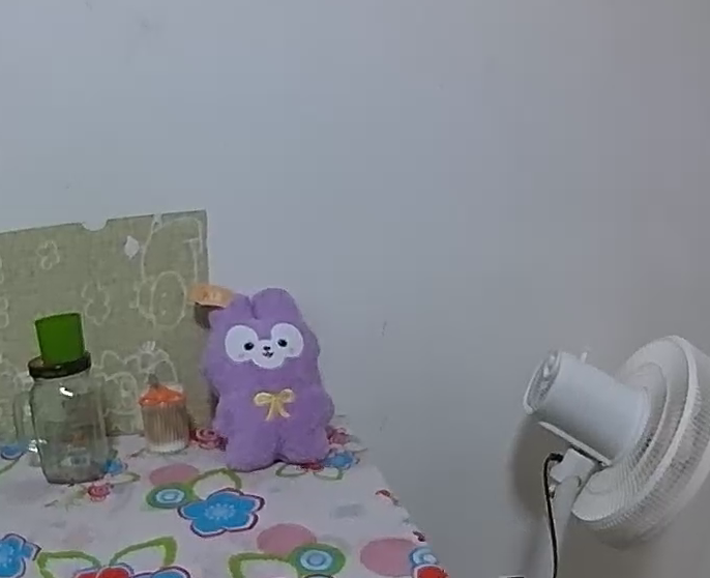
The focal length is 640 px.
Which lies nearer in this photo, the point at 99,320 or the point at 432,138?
the point at 99,320

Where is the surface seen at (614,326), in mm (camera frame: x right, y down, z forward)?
(417, 44, 962)

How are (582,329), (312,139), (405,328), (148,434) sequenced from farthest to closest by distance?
(582,329)
(405,328)
(312,139)
(148,434)

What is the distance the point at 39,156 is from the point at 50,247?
116 millimetres

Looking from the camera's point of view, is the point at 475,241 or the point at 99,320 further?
the point at 475,241

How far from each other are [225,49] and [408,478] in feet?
2.097

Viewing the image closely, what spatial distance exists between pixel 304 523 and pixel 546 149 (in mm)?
618

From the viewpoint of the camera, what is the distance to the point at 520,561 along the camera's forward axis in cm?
99.3

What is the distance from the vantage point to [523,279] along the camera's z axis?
2.967 ft

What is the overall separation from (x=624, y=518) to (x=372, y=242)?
1.561 ft

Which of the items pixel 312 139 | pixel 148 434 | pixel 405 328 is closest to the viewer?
pixel 148 434

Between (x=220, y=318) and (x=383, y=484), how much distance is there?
0.278 metres

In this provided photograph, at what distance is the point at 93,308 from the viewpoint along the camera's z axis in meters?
0.757

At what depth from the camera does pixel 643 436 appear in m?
0.745

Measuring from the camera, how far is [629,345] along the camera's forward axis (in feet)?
3.205

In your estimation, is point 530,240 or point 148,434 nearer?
point 148,434

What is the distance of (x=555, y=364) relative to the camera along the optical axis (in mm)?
787

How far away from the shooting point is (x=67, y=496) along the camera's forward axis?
60.8 cm

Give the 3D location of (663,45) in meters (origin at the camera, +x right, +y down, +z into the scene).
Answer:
(0.523, -0.412, 0.913)

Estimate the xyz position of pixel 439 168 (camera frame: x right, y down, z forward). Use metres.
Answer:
(0.116, -0.162, 0.845)

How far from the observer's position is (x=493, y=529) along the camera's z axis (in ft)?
3.165

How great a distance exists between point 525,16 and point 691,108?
0.343 metres

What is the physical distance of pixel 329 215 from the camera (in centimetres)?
81.7
